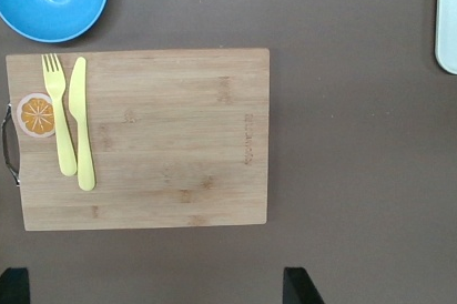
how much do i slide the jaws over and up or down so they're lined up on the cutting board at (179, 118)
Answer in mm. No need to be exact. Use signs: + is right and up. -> [+3, +23]
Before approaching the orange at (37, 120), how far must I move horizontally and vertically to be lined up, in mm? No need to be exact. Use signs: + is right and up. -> [-177, +21]
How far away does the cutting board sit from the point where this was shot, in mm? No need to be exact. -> 553
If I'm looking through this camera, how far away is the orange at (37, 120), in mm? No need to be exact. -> 545
